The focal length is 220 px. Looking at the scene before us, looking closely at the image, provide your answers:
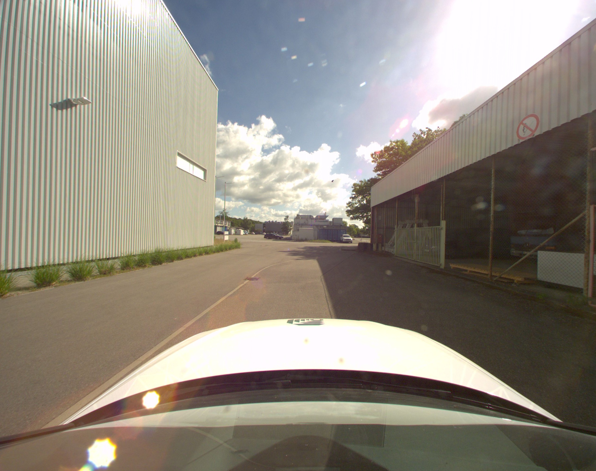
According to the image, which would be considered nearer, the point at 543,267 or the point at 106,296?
the point at 106,296

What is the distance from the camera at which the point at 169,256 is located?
1013 centimetres

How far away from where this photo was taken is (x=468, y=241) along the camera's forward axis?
43.3 ft

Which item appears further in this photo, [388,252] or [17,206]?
[388,252]

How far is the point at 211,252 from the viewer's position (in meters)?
14.4

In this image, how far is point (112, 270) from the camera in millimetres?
7205

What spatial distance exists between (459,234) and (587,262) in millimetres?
9453

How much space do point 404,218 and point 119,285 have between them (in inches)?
780

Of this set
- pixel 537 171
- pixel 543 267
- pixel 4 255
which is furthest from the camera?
pixel 537 171

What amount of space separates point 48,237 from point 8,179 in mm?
2000

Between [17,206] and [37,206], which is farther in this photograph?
[37,206]

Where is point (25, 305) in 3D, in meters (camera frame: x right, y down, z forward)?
(-5.35, 1.36, 4.32)

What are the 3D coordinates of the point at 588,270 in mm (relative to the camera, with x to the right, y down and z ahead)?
(6387, 789, 4971)

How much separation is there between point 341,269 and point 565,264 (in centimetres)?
629

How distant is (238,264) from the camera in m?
10.8

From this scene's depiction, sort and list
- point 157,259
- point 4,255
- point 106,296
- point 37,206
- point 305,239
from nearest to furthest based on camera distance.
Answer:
1. point 106,296
2. point 4,255
3. point 37,206
4. point 157,259
5. point 305,239

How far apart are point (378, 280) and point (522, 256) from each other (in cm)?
377

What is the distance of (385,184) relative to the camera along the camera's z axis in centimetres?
1621

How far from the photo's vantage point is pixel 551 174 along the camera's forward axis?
12.3m

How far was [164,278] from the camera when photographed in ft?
23.6

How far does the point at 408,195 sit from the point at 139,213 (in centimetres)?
1981

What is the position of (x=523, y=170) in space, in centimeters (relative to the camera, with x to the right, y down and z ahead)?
(1207, -341, 1216)

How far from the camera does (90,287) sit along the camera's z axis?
5837mm
